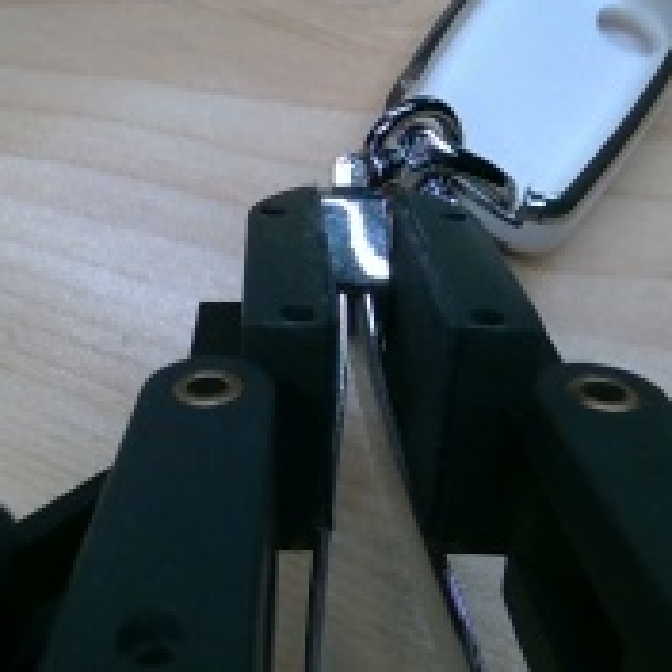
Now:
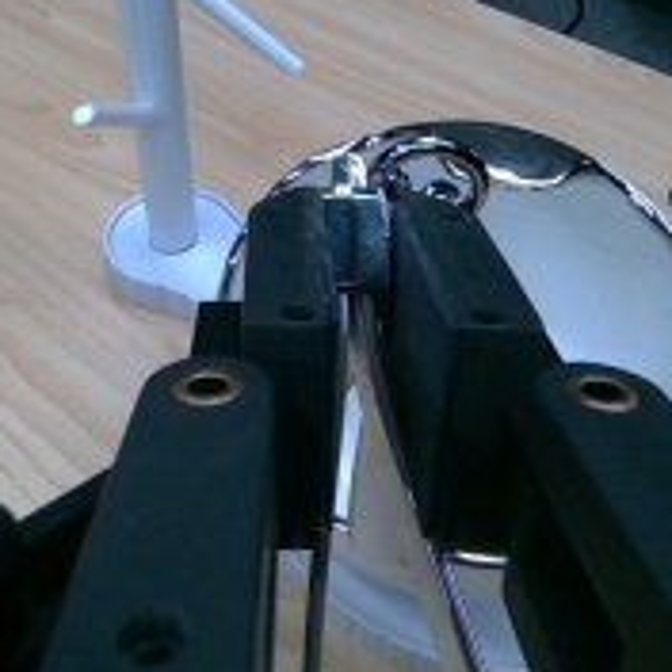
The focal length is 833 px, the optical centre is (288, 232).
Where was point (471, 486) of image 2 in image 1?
on the gripper
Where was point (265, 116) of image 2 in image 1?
out of view
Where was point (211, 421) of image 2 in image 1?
on the gripper
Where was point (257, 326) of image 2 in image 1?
on the gripper
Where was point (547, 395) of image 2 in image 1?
on the gripper
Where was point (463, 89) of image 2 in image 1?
out of view
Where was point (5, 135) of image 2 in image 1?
out of view
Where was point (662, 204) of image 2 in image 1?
out of view
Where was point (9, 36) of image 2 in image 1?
out of view
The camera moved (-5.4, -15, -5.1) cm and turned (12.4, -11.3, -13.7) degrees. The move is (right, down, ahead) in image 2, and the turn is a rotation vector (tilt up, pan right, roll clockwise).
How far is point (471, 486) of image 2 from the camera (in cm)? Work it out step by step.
In image 1: it moves with the camera, so can't triangulate
Estimated depth ≈ 7.9 cm
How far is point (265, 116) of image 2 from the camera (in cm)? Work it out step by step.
In image 1: out of view, so can't triangulate
Estimated depth ≈ 42.6 cm
